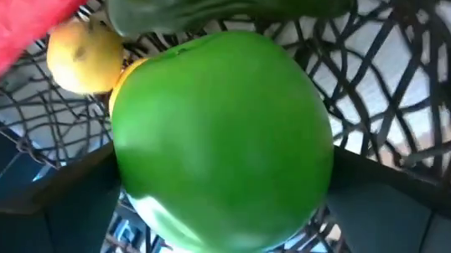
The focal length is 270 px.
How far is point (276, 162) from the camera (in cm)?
7.5
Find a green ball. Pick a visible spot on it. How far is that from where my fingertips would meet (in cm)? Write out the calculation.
Where the fingertips would meet: pixel (221, 152), depth ≈ 11.0 cm
Green ball: pixel (222, 131), depth ≈ 7.3 cm
Forward = object depth − fingertip depth = 7.3 − 11.0 = -3.7 cm
Right of the fingertips ≈ -0.3 cm
Down from the fingertips ≈ -1.2 cm
Distance = √(forward² + right² + down²) = √((-3.7)² + (-0.3)² + (-1.2)²) = 3.9 cm
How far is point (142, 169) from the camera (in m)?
0.08
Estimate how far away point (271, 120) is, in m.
0.07
